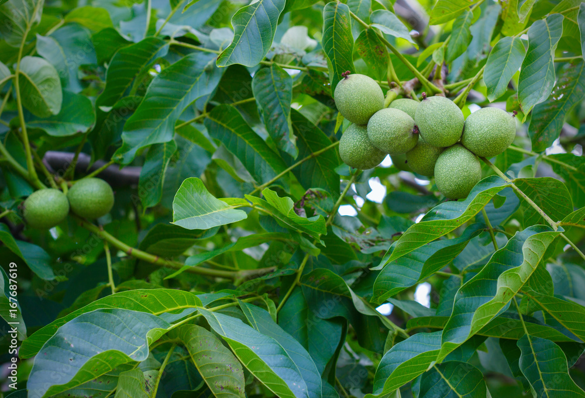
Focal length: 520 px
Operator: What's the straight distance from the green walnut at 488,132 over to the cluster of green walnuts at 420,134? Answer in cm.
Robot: About 6 cm apart.
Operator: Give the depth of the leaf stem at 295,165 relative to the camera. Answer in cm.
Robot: I'd estimate 54 cm.
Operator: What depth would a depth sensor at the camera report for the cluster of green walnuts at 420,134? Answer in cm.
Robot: That's 44 cm.
